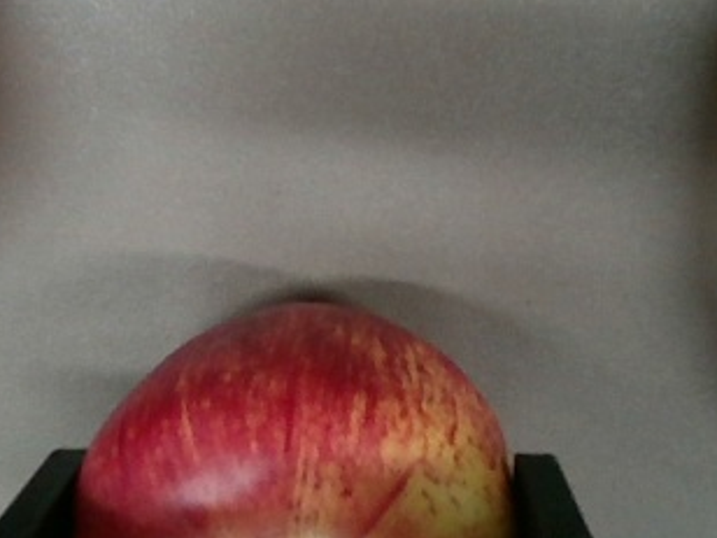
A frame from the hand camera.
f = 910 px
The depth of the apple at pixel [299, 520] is 131 mm.
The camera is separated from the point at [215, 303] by 187 mm.
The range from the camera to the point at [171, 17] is 169 mm.
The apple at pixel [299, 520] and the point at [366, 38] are 89 mm apart.
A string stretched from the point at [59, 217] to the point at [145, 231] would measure 18 mm.
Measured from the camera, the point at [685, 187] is 179 mm away.
